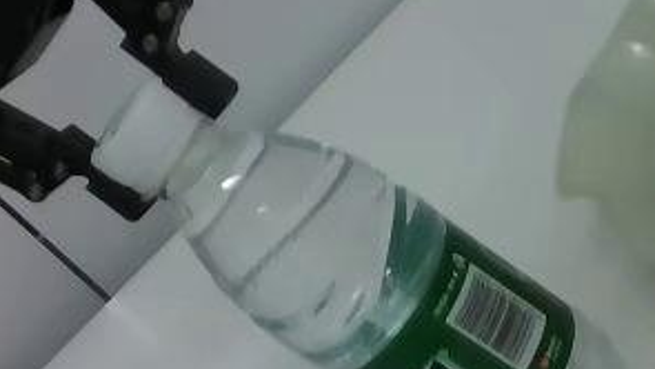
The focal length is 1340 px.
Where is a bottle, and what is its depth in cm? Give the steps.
Location: (340, 263)
Edges: (323, 367), (429, 208)
Apparent span = sqrt((429 - 323)^2 + (367 - 208)^2) = 191 px
True span: about 5.5 cm
Distance = focal length * true span / apparent span = 1340 * 5.5 / 191 = 38.6 cm
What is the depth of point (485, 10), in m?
0.815
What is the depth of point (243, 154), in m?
0.378
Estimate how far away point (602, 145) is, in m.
0.493
